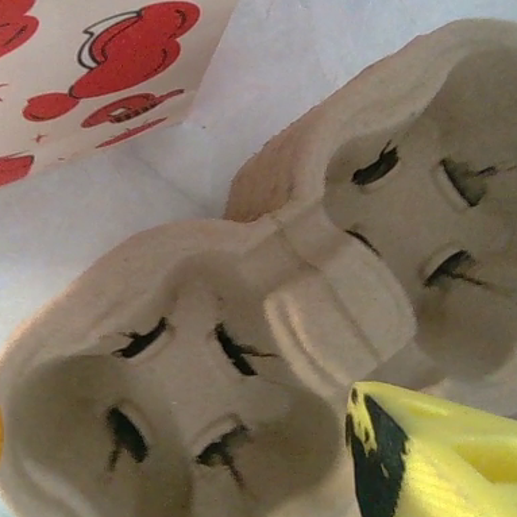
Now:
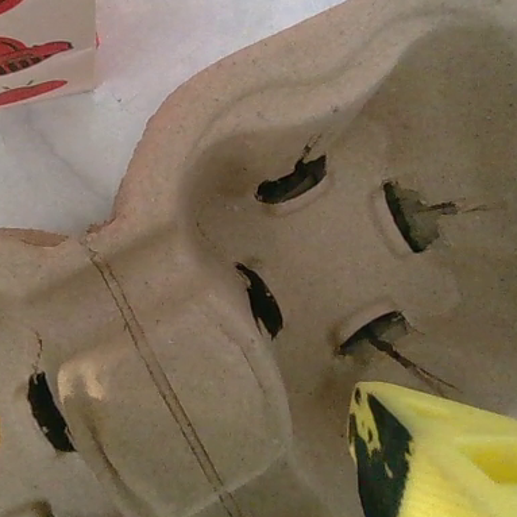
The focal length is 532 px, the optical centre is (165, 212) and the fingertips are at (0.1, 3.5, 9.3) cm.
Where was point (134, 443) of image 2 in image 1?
[322, 336]
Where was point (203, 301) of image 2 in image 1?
[348, 244]
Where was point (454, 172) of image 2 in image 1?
[490, 145]
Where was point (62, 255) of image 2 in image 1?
[261, 226]
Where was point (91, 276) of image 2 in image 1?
[275, 239]
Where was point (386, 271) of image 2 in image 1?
[452, 223]
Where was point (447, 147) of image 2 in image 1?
[483, 129]
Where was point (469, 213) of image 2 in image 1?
[506, 172]
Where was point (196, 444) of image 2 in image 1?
[361, 333]
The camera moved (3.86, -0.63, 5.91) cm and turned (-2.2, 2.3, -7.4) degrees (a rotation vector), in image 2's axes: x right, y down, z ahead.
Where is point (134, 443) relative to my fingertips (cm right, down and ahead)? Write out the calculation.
Same point in image 1: (322, 336)
Lens distortion: small
Without the rotation = (322, 336) rotated by (2.2, -2.3, 7.4) degrees = (282, 331)
Shift in x = 282 - 134 = 148 px
Pixels from centre = 282 - 165 = 117 px
Depth = (focal length · move right - pixels from centre · move ahead) / shift = (532 · 3.86 - 117 · 5.91) / 148 = (2053.52 - 691.47) / 148 = 1362.05 / 148 = 9.2 cm
Right of the camera = (x - centre x) · depth / focal length = (134 - 165) · 9.2 / 532 = -0.5 cm
Down from the camera = (y - centre y) · depth / focal length = (443 - 212) · 9.2 / 532 = 4.0 cm
From the fingertips = (right, down, depth) - fingertips = (-0.5, 4.0, 9.2) - (0.1, 3.5, 9.3) = (-0.6, 0.5, -0.1) cm
Between the fingers? yes
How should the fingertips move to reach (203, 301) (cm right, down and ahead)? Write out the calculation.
Same point in image 1: (348, 244)
Lens distortion: small
Without the rotation = (348, 244) rotated by (2.2, -2.3, 7.4) degrees = (320, 245)
Shift in x = 320 - 203 = 117 px
Pixels from centre = 320 - 165 = 155 px
Depth = (focal length · move right - pixels from centre · move ahead) / shift = (532 · 3.86 - 155 · 5.91) / 117 = (2053.52 - 916.05) / 117 = 1137.47 / 117 = 9.7 cm
Right of the camera = (x - centre x) · depth / focal length = (203 - 165) · 9.7 / 532 = 0.7 cm
Down from the camera = (y - centre y) · depth / focal length = (301 - 212) · 9.7 / 532 = 1.6 cm
From the fingertips = (right, down, depth) - fingertips = (0.7, 1.6, 9.7) - (0.1, 3.5, 9.3) = (0.6, -1.9, 0.4) cm
Between the fingers? maybe
